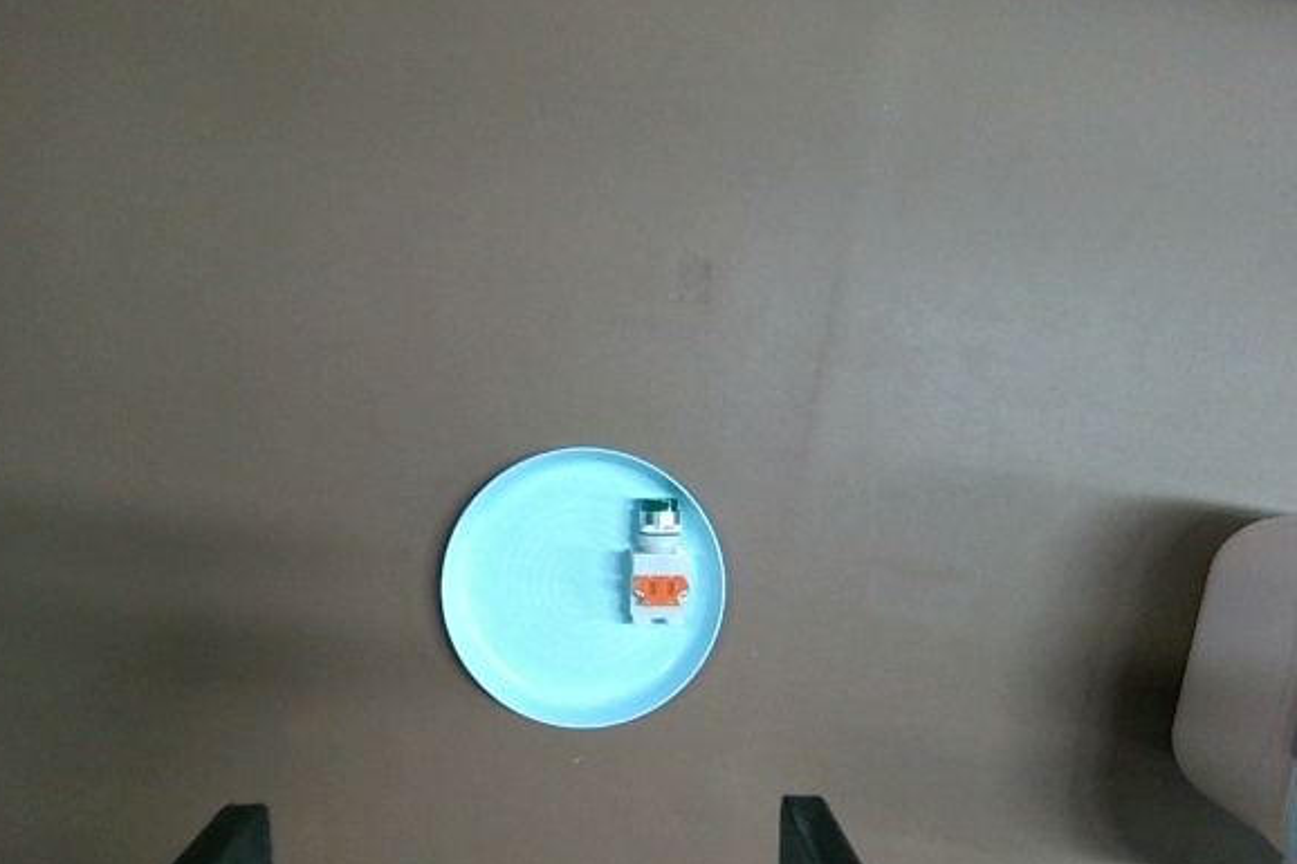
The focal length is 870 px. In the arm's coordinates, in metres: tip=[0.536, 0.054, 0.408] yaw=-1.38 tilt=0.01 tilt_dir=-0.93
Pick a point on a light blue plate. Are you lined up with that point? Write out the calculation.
Light blue plate: pixel (537, 559)
Going straight down, the gripper lands at: (566, 532)
Offset right in the picture ≈ -0.019 m
Offset up in the picture ≈ -0.018 m
Picture right, in the arm's axes = (cos(yaw), sin(yaw)) = (cos(-1.38), sin(-1.38)) = (0.190, -0.982)
Picture up, in the arm's axes = (-sin(yaw), cos(yaw)) = (0.982, 0.190)
Move = offset right × picture right + offset up × picture up = -0.019 × (0.190, -0.982) + (-0.018) × (0.982, 0.190) = (-0.021, 0.015) m
Target = tip + move = (0.536, 0.054) + (-0.021, 0.015) = (0.515, 0.069) m
Distance to move = √((-0.021)² + 0.015²) = 0.026 m
Lined up (within 0.02 m)? 0.026 ≥ 0.02, so no
